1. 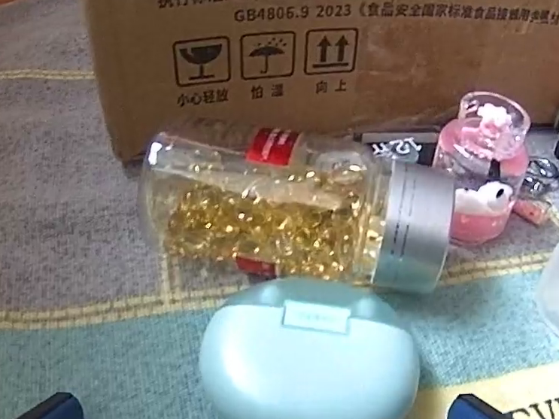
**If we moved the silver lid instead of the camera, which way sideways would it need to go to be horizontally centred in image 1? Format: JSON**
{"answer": "left"}

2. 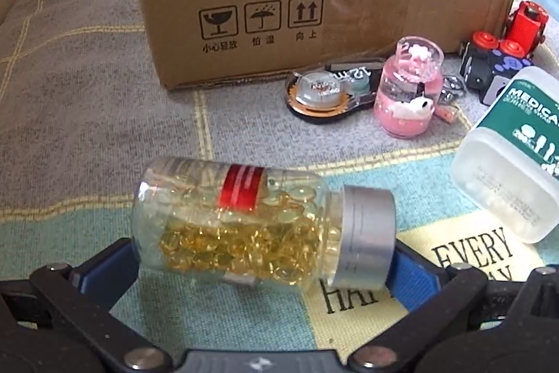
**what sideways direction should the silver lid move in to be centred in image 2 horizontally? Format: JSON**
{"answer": "left"}

